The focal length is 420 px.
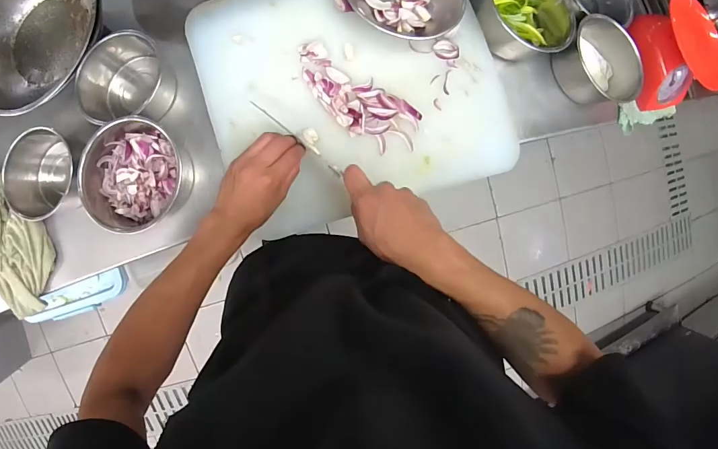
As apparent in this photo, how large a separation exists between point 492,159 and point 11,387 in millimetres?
2144

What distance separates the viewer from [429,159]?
544mm

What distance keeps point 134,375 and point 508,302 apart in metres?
0.369

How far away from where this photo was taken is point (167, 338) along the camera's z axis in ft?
1.234

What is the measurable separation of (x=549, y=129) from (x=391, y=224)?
0.371 m

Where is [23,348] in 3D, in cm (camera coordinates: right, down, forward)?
(-125.8, 43.7, 113.8)

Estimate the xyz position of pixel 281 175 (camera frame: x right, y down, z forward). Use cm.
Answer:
(-8.5, -5.6, 45.7)

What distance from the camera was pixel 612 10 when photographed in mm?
561

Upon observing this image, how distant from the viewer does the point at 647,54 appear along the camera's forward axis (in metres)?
0.579

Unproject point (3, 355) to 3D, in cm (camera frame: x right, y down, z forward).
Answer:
(-125.6, 43.2, 102.3)

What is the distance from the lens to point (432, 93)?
53.8 cm

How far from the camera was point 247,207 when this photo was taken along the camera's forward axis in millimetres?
445

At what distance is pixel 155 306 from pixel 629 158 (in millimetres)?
1886

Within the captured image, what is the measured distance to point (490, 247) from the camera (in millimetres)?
1476

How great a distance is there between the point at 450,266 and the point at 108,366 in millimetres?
341

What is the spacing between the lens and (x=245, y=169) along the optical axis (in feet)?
1.444

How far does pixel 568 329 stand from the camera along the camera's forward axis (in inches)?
14.41
